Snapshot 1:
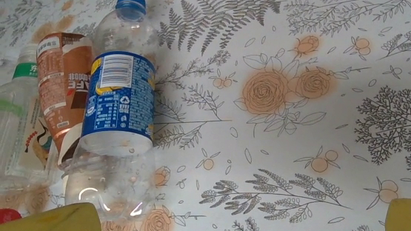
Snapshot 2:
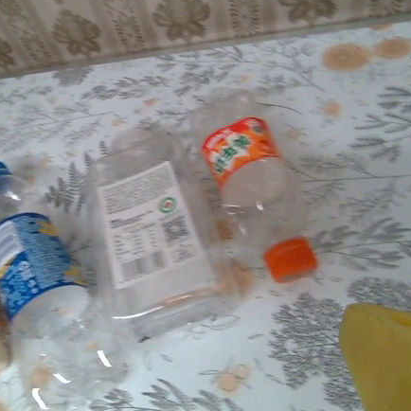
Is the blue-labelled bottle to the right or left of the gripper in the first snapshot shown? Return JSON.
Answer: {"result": "left"}
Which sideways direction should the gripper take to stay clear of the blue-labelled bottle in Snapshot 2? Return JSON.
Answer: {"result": "right"}
